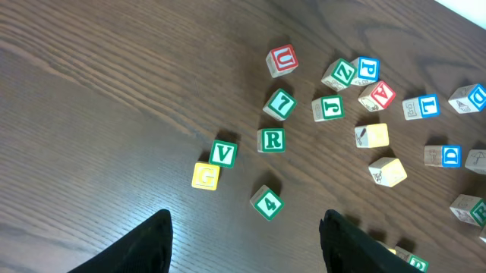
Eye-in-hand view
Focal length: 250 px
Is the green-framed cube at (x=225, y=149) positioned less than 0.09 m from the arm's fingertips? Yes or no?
No
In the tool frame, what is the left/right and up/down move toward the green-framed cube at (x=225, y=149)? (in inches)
0.9 left / 3.0 down
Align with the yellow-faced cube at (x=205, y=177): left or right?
left
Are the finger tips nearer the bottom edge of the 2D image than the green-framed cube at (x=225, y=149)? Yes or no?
Yes
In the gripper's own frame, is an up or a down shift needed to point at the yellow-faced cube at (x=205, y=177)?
down
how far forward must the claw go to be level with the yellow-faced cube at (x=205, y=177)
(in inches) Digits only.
7.0
